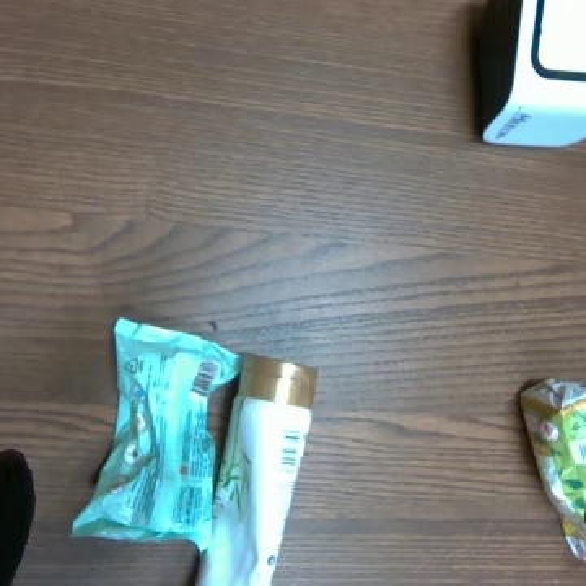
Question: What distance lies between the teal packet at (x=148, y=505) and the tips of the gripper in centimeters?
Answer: 24.3 cm

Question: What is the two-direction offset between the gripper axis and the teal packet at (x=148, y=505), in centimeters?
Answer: left by 8.8 cm; down by 17.1 cm

